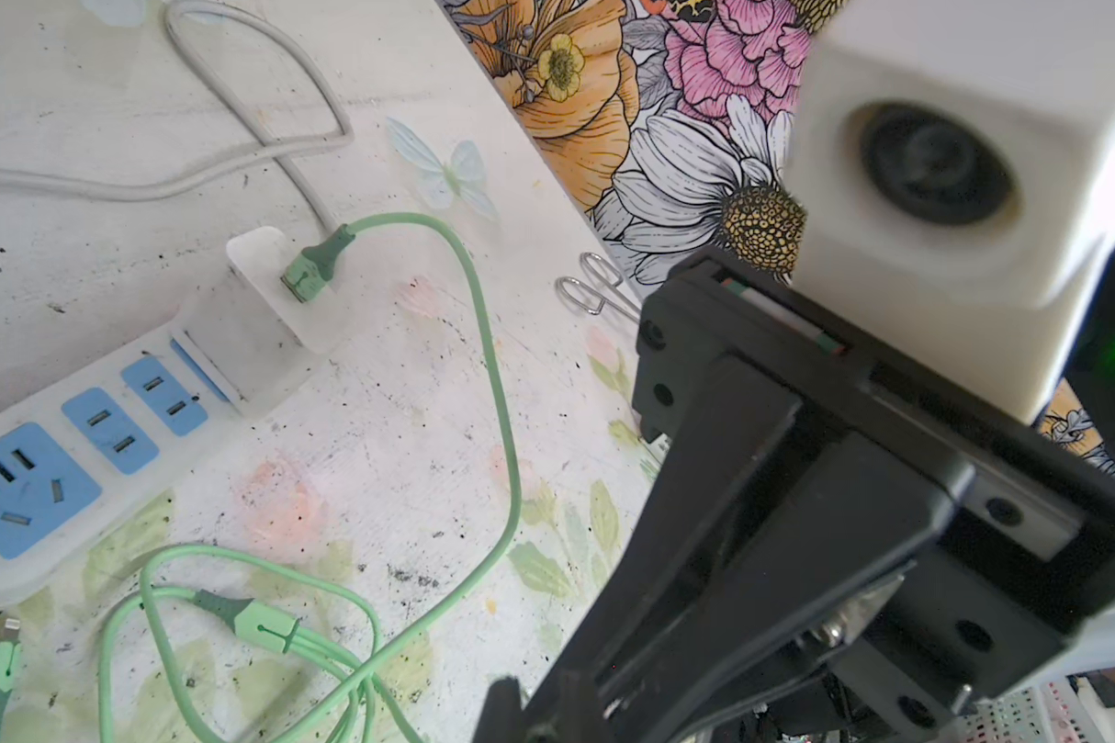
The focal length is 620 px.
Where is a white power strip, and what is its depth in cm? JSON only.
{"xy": [16, 493], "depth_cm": 20.8}
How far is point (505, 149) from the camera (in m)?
0.621
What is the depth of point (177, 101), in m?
0.369
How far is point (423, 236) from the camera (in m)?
0.469
